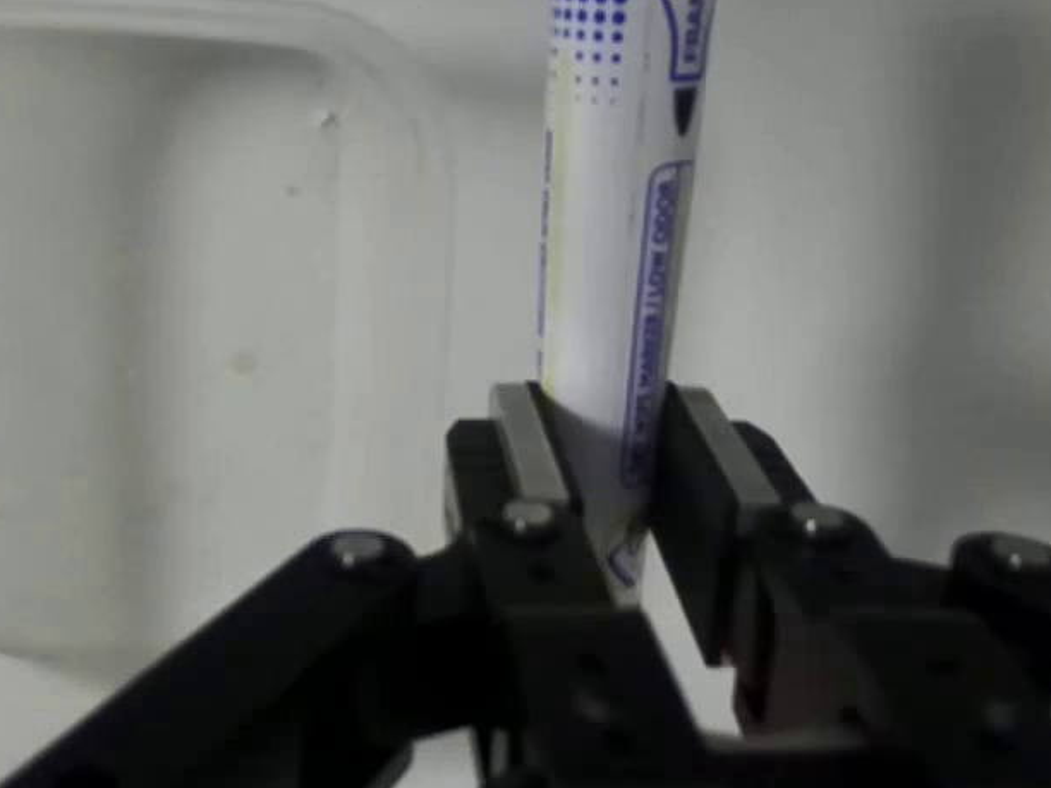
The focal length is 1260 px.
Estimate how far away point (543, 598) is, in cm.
11.7
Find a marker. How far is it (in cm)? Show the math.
Pixel: (636, 155)
Edges: (543, 222), (681, 237)
Apparent size = sqrt((681 - 543)^2 + (237 - 222)^2) = 139 px
Actual size: about 1.7 cm
Depth = focal length * actual size / apparent size = 1260 * 1.7 / 139 = 15.4 cm
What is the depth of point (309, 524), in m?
0.283
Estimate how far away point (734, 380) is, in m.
0.285
